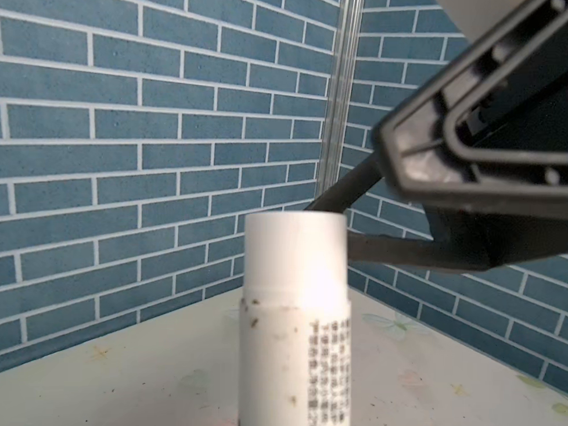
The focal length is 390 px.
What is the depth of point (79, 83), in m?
0.47
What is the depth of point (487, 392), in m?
0.55
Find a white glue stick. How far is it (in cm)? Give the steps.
Location: (295, 322)
Edge pixels: (240, 374), (350, 376)
Size in pixels = sqrt((350 - 240)^2 + (376 - 374)^2) = 110 px
Physical size ≈ 2.3 cm
Depth = focal length * physical size / size in pixels = 390 * 2.3 / 110 = 8.2 cm
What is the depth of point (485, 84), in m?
0.08
